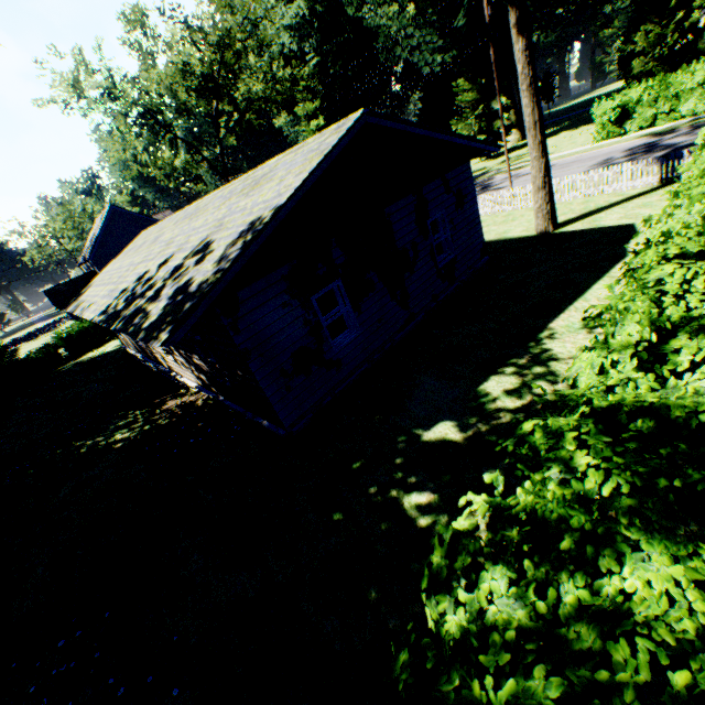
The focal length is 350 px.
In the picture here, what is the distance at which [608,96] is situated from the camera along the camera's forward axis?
5816cm

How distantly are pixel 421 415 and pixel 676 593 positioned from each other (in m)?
5.31

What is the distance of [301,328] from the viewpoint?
325 inches

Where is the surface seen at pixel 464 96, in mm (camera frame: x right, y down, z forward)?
(12797, -29312, 40344)

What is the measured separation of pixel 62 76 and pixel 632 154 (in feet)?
135

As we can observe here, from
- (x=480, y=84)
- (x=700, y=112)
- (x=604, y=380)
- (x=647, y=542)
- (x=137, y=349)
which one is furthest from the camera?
(x=480, y=84)

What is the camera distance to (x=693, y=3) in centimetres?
2856

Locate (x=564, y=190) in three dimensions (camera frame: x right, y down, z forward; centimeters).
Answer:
(1255, -961, 2086)

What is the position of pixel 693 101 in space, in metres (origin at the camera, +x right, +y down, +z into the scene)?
(23.42, -17.22, 24.22)

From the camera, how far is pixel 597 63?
7650cm

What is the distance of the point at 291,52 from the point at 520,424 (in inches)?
2816

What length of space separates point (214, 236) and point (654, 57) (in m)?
45.6

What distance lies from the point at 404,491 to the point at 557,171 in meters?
29.1

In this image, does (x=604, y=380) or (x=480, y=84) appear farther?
(x=480, y=84)

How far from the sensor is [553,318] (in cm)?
880

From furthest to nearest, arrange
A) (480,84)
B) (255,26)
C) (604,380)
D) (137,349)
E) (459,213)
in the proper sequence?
1. (255,26)
2. (480,84)
3. (137,349)
4. (459,213)
5. (604,380)

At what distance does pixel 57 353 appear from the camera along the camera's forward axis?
30234 mm

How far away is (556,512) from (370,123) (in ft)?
28.8

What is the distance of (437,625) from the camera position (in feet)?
8.48

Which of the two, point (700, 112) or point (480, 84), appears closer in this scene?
point (700, 112)

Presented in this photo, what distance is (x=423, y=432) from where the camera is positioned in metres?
7.08

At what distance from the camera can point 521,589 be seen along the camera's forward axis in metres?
2.36

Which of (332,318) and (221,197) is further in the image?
(221,197)
